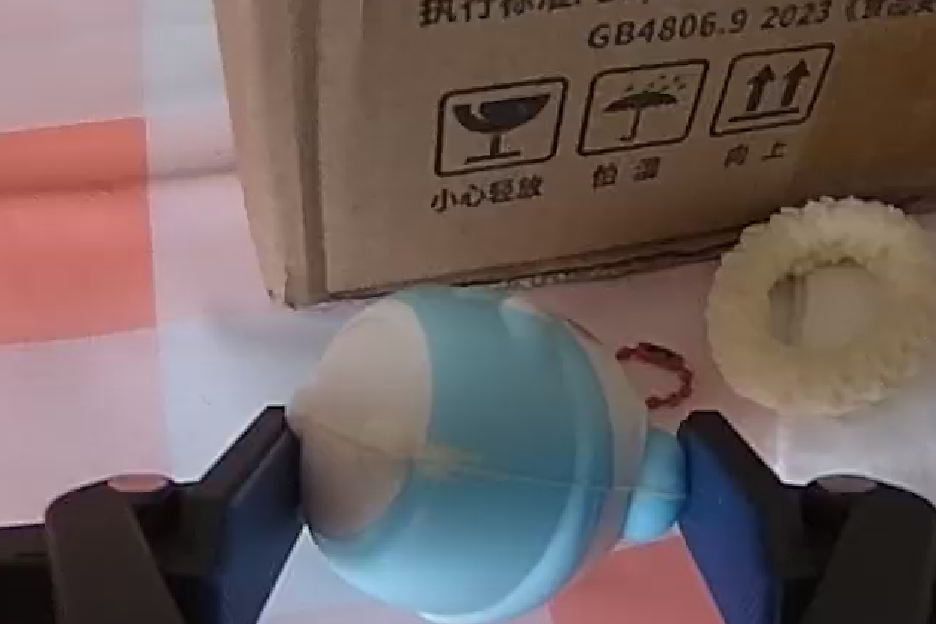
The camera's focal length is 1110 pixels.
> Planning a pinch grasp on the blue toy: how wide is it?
4.0 centimetres
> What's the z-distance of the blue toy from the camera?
11.5 centimetres
